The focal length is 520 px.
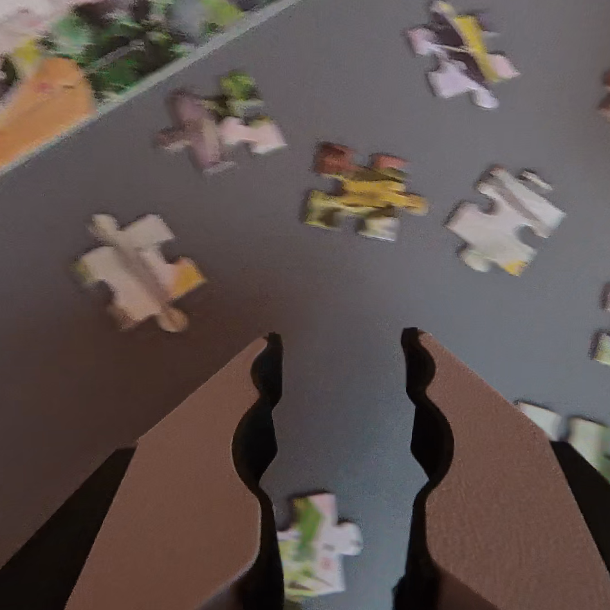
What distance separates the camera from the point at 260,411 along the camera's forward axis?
0.10 m

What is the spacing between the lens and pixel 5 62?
21.6cm

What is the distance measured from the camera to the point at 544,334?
184mm

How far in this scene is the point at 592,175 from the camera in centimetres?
20.5

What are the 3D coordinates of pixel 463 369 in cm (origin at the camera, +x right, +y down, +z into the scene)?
(3.6, 1.6, 11.2)

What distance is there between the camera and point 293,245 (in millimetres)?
195

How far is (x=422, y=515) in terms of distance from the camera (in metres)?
0.07

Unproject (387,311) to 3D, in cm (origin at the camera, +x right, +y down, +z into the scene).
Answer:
(3.1, 0.5, 18.7)

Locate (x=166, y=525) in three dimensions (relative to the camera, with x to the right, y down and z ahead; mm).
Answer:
(-20, 34, 76)

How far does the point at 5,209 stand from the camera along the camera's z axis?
19.8 cm

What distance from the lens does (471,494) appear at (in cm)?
7.7

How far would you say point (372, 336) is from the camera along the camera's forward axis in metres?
0.18
